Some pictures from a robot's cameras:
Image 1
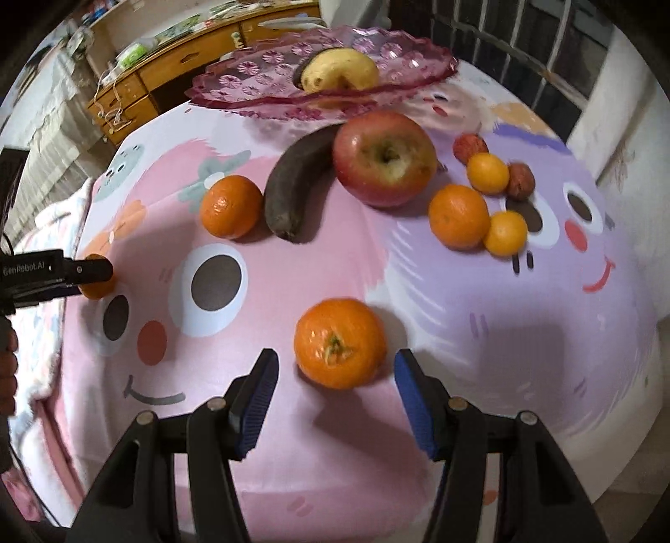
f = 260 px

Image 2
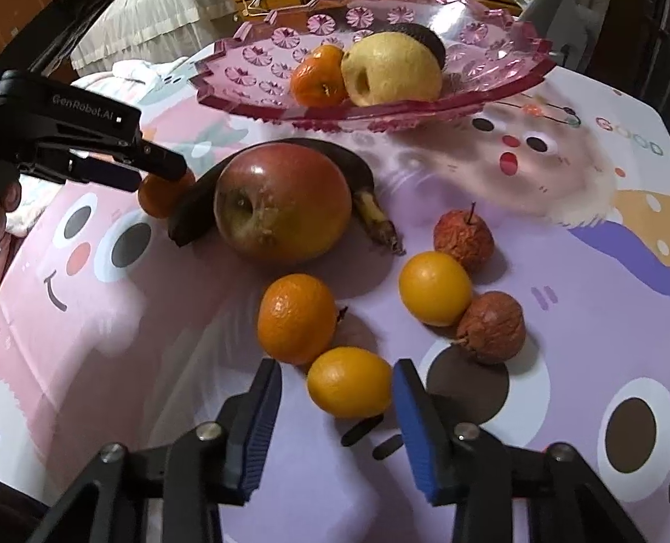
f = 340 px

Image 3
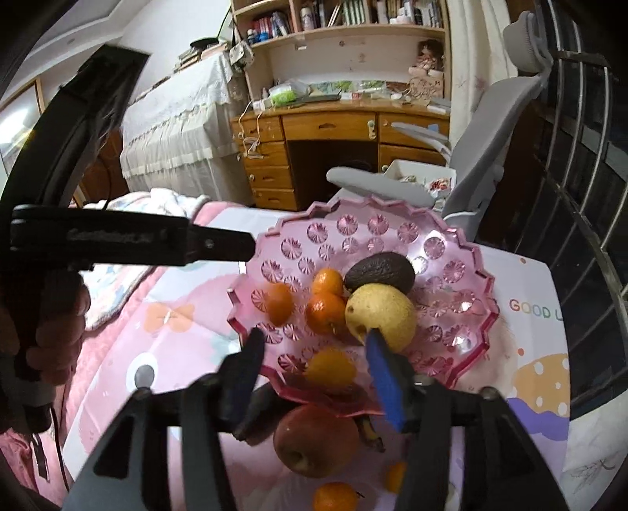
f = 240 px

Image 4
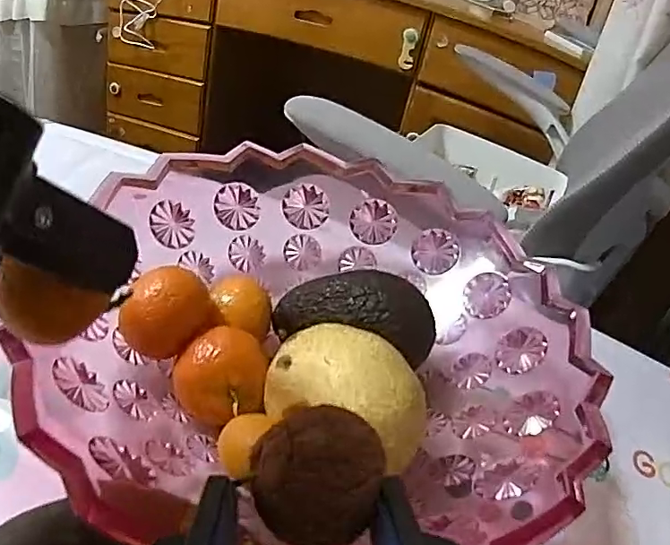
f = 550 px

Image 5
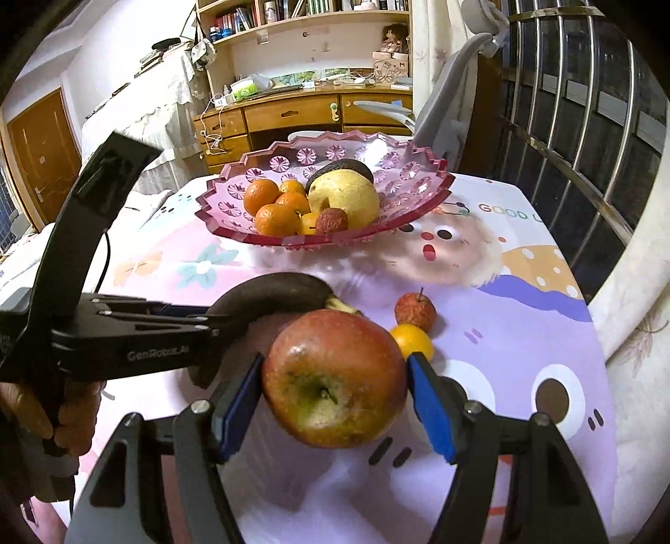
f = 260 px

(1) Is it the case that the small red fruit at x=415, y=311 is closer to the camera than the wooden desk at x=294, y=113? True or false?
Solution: True
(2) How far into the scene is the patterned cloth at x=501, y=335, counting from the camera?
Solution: About 180 millimeters
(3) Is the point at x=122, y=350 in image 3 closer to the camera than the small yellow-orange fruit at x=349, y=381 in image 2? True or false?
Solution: False
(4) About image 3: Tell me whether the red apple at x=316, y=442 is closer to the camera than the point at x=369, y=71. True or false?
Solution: True
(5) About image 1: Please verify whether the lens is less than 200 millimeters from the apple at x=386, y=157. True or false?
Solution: True
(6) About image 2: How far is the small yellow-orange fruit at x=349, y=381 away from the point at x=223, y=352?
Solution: About 79 millimeters
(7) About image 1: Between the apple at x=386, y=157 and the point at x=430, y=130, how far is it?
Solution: About 128 millimeters
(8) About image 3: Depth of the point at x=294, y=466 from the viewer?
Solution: About 143 millimeters
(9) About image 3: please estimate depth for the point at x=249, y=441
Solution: About 190 millimeters
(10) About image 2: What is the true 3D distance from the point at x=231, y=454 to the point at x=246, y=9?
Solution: About 1571 millimeters
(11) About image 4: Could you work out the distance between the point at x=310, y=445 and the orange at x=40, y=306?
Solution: About 81 millimeters
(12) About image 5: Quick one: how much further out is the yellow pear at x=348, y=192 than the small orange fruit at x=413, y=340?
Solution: About 61 millimeters
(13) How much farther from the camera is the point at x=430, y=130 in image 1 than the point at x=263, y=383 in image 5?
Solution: 103 millimeters
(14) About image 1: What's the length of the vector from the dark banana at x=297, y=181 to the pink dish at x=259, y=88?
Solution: About 199 millimeters
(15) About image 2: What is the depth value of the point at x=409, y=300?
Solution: About 145 millimeters
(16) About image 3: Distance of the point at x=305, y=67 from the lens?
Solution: About 1197 millimeters
